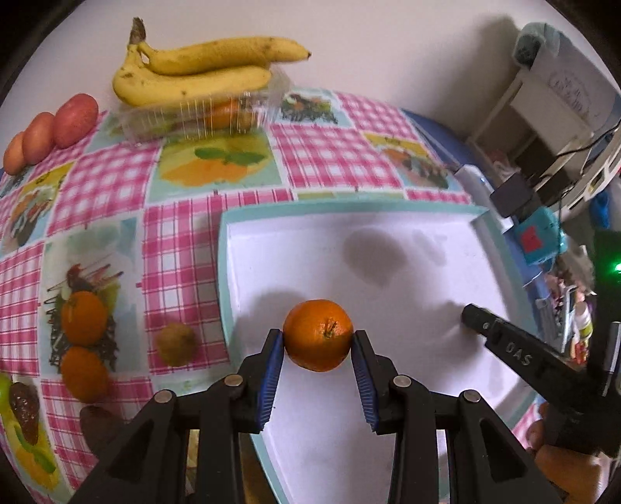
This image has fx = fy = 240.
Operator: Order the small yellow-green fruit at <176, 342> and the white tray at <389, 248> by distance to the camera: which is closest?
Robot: small yellow-green fruit
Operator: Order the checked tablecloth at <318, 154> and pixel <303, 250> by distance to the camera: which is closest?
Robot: pixel <303, 250>
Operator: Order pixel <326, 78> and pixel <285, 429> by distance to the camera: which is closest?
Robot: pixel <285, 429>
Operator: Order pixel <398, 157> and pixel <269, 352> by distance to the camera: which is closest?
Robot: pixel <269, 352>
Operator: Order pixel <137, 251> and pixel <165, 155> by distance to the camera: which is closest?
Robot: pixel <137, 251>
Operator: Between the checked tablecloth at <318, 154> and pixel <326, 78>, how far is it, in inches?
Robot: 8.5
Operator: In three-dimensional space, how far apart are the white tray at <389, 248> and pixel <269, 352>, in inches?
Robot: 5.5
